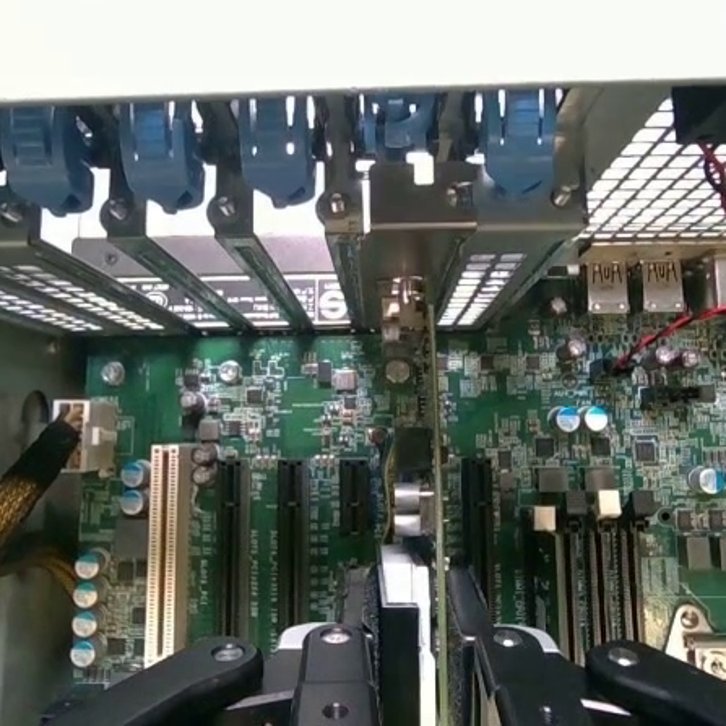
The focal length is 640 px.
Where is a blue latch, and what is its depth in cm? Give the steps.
Pixel: (161, 151)
Edges: (123, 164), (195, 148)
Size in the image = sqrt((195 - 123)**2 + (164 - 148)**2) = 74 px
True size ~ 1.2 cm
Depth = focal length * true size / size in the image = 640 * 1.2 / 74 = 10.4 cm
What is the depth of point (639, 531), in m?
0.203
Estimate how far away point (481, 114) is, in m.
0.108
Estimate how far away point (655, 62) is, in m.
0.074
